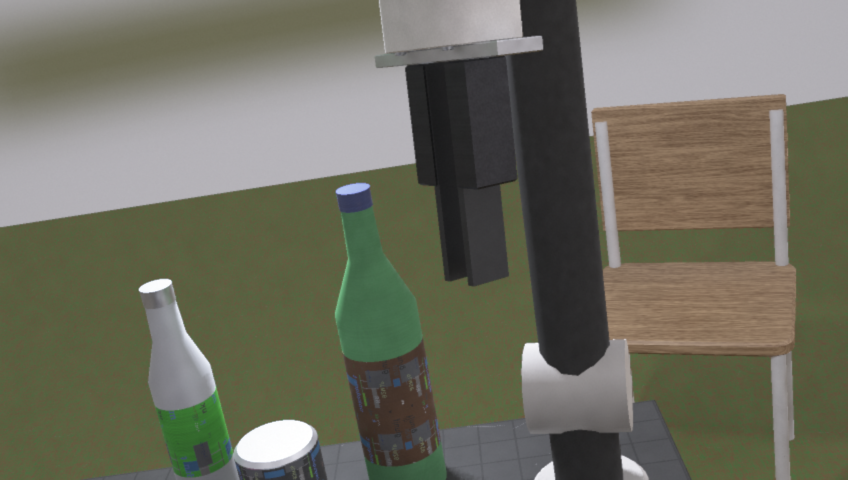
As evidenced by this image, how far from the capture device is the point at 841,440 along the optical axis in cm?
229.1

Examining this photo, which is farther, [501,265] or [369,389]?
[369,389]

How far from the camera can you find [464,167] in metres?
0.404

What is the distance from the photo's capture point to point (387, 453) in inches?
35.01

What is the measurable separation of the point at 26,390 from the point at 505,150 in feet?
10.724

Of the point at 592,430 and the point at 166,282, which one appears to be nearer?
the point at 592,430

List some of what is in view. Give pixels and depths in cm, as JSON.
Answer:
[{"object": "bottle", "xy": [185, 393], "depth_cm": 90.2}]

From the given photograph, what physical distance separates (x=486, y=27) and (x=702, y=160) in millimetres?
1878

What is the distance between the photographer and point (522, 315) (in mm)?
3235

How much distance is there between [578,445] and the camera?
789 mm

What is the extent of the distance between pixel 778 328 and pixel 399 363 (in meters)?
1.267

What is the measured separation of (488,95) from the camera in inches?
15.71

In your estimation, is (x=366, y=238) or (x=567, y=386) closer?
(x=567, y=386)

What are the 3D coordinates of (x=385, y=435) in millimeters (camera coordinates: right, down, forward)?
(-35, 180, 882)

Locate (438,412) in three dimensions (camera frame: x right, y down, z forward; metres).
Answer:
(0.041, 0.490, 2.717)

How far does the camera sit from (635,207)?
7.397 feet

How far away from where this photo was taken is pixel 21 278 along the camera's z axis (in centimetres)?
449.9

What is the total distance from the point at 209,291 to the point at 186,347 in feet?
10.167
